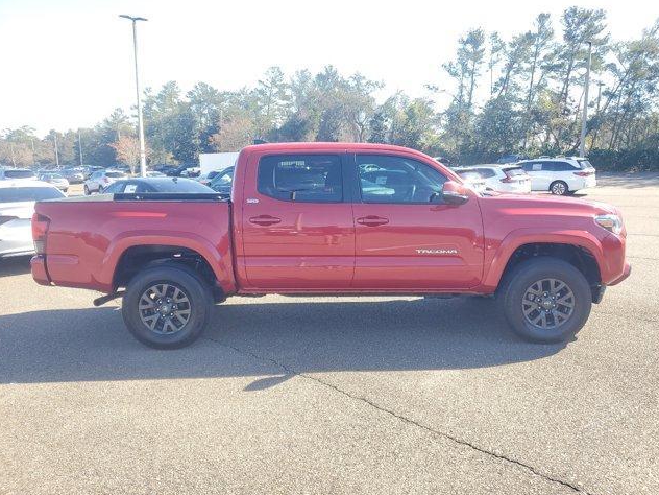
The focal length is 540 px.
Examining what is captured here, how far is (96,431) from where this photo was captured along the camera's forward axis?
146 inches

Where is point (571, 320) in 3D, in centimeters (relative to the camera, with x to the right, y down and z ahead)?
(234, 70, 521)

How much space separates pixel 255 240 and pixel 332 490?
264 centimetres

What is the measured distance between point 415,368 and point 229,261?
78.2 inches

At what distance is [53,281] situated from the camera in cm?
532

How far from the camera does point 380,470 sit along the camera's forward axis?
3180mm

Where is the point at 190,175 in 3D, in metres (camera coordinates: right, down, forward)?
(-9.97, -5.11, 38.64)

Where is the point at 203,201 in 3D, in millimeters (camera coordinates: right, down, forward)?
(-1217, -450, 5228)

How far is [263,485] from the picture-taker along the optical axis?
3068mm

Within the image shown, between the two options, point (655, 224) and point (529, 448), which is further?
point (655, 224)

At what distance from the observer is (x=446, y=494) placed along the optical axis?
295 cm

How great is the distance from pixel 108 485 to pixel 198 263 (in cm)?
284

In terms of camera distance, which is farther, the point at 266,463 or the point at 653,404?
the point at 653,404

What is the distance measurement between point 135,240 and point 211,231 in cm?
72

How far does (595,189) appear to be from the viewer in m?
26.8

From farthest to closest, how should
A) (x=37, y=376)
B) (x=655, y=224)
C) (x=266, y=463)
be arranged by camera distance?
(x=655, y=224), (x=37, y=376), (x=266, y=463)

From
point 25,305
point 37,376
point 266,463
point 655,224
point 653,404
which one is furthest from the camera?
point 655,224

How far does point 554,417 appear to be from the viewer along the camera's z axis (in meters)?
3.78

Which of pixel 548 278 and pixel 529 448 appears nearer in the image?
pixel 529 448

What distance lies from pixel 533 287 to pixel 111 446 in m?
3.93

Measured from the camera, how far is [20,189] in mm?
9169

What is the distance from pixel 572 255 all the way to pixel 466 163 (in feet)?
150

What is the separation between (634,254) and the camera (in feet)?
31.8
